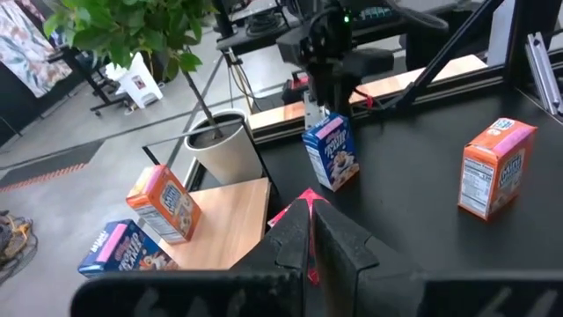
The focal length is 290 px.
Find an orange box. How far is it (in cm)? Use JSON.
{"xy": [497, 151], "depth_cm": 32.7}
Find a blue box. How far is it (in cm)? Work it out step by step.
Location: (327, 139)
Endpoints: (310, 160), (352, 145)
Apparent size = sqrt((352 - 310)^2 + (160 - 145)^2) = 45 px
Physical size: about 7.9 cm
Distance = focal length * physical size / apparent size = 290 * 7.9 / 45 = 50.9 cm
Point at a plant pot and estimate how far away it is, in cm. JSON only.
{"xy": [230, 158], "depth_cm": 53.7}
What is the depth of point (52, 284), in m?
1.842
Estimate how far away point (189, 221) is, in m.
0.497
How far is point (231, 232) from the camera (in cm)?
47.5
